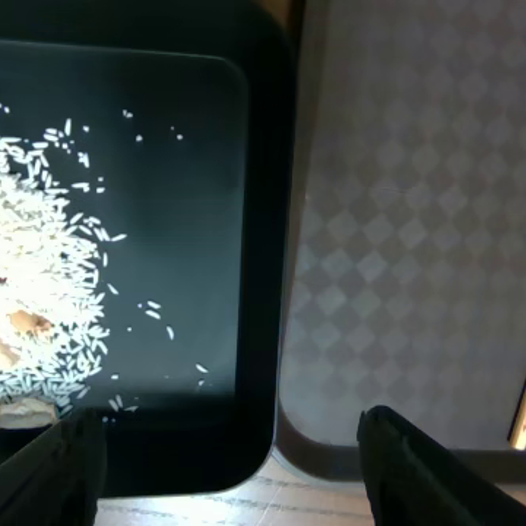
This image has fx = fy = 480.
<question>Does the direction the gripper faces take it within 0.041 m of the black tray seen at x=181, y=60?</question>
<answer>no</answer>
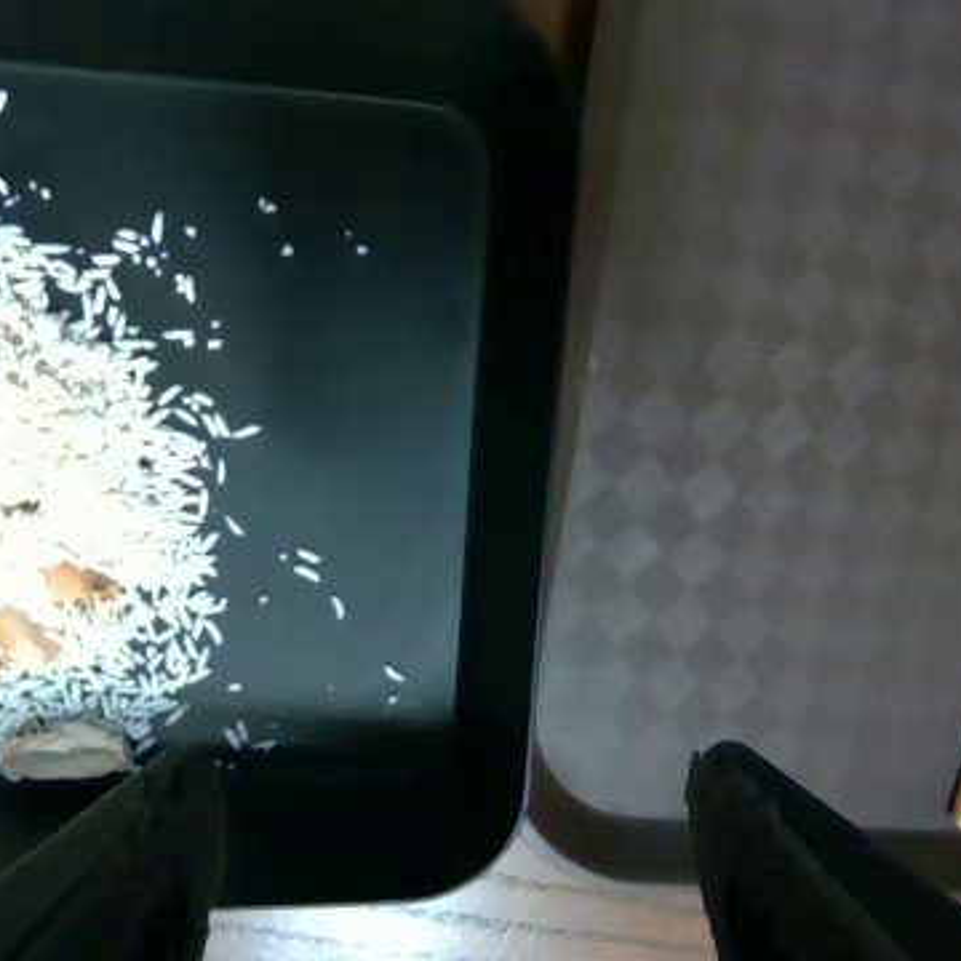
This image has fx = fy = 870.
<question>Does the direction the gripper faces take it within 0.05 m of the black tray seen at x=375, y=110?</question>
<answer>no</answer>
